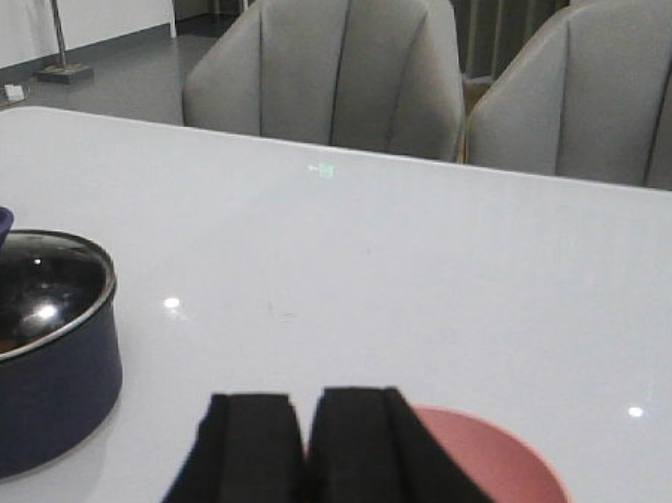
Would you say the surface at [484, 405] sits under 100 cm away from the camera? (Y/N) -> Y
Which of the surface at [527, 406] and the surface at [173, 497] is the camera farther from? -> the surface at [527, 406]
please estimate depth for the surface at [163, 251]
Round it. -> 71 cm
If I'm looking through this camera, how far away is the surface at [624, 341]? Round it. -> 58 cm
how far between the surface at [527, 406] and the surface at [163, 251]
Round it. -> 37 cm
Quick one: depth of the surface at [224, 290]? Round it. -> 64 cm
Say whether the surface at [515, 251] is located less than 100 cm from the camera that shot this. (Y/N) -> Y
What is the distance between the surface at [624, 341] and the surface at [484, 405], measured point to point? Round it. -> 14 cm
